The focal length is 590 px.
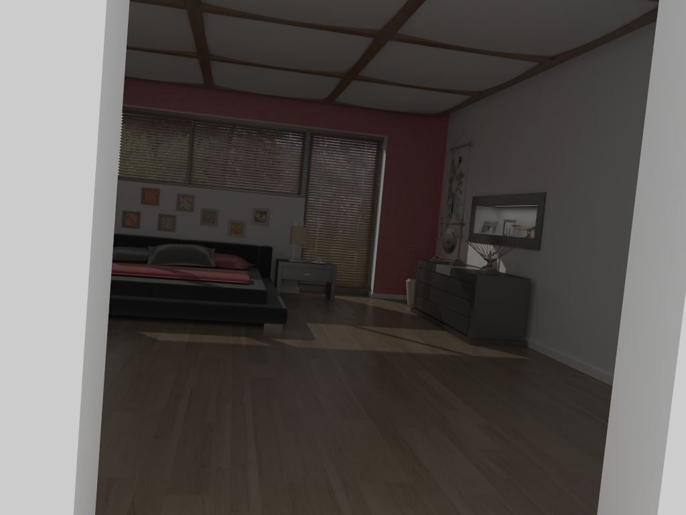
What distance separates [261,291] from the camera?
201 inches

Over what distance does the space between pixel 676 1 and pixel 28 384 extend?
1.58m

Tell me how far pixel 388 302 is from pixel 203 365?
4.01 meters

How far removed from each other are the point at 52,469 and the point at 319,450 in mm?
1540

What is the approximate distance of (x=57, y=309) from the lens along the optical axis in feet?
3.42

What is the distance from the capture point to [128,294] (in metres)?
4.91

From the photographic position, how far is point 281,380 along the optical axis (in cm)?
349

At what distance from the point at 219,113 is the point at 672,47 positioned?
6425mm

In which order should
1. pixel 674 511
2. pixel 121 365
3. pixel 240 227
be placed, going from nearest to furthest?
pixel 674 511 < pixel 121 365 < pixel 240 227

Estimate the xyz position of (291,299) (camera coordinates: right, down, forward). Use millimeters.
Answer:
(-597, 488, 6922)

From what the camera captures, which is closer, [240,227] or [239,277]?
[239,277]

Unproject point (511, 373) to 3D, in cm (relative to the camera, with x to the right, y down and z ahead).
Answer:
(119, 82, 419)

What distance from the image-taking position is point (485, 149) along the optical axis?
654cm

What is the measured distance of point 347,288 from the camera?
7.86 m

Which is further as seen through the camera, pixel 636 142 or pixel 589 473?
pixel 636 142

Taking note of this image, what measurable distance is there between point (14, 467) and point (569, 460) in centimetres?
230

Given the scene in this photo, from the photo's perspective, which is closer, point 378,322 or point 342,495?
point 342,495

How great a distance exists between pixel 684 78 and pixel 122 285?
4453 millimetres

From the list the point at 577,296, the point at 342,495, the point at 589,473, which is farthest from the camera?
the point at 577,296

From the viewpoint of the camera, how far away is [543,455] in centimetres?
266

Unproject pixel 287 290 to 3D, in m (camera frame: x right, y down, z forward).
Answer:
(-0.70, 0.42, 7.44)

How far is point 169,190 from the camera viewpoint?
280 inches

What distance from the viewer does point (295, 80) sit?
6054mm
